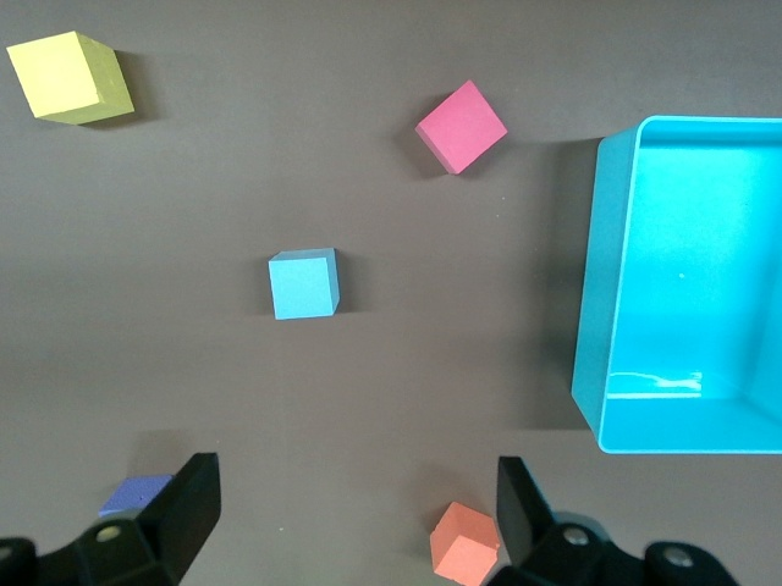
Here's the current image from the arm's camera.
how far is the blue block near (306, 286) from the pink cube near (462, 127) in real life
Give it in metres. 0.210 m
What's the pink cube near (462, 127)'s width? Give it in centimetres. 6.5 cm
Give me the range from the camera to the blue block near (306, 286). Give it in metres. 0.461 m
